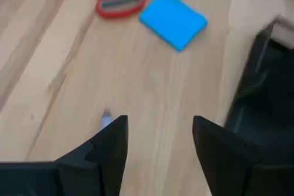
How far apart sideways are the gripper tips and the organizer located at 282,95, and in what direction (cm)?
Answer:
16cm to the right
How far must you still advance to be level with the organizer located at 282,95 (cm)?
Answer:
11cm
